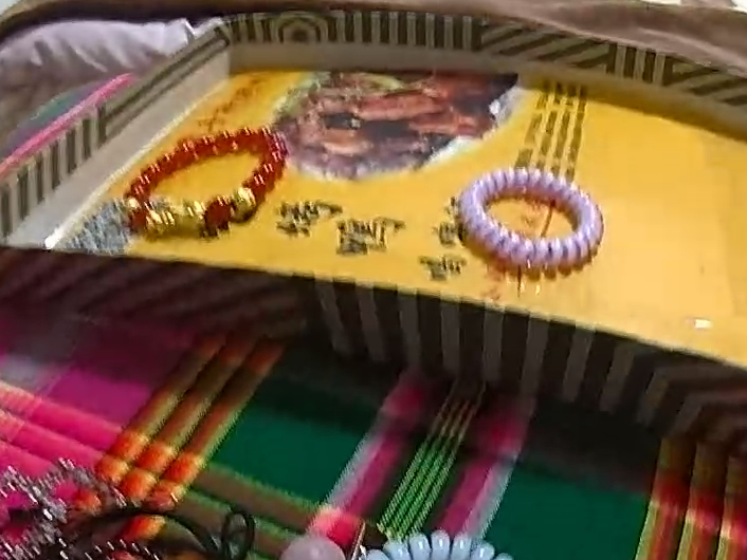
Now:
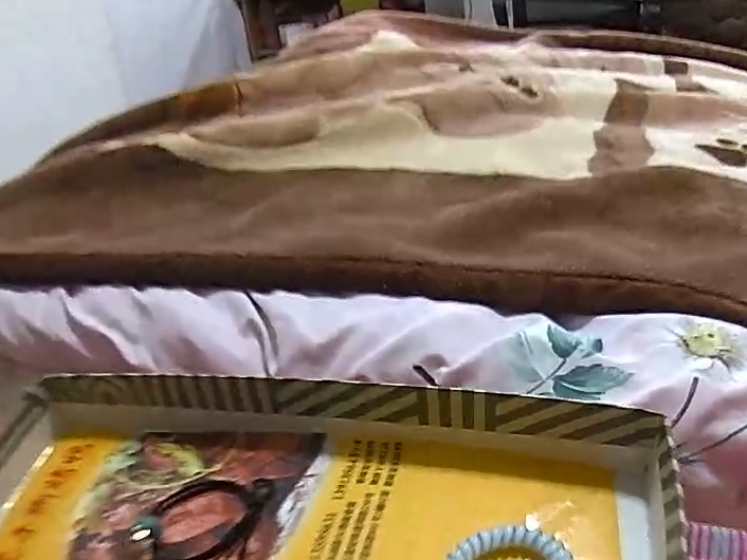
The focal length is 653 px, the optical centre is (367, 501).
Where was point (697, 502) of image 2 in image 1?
out of view
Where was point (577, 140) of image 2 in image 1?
out of view
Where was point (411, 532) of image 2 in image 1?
[610, 132]
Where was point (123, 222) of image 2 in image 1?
out of view
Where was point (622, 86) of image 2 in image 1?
out of view
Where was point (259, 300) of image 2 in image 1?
hidden
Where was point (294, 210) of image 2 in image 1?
out of view
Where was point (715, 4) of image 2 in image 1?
out of view
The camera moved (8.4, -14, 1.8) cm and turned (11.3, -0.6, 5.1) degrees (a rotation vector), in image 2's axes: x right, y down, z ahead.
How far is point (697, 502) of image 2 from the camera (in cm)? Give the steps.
In image 1: out of view, so can't triangulate
Estimated depth: about 38.4 cm
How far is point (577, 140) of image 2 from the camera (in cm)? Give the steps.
In image 1: out of view, so can't triangulate
Estimated depth: about 68.7 cm
